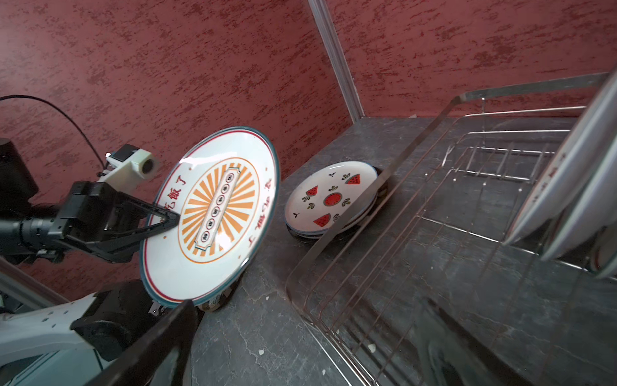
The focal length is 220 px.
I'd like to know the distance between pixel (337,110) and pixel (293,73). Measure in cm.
20.8 centimetres.
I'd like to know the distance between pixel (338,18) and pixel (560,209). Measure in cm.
70.8 centimetres.
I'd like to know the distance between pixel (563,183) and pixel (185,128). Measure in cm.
69.6 centimetres.
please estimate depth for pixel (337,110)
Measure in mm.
819 millimetres.
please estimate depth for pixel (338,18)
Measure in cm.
66.3 centimetres.
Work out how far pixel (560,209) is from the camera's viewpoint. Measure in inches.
7.0 inches.
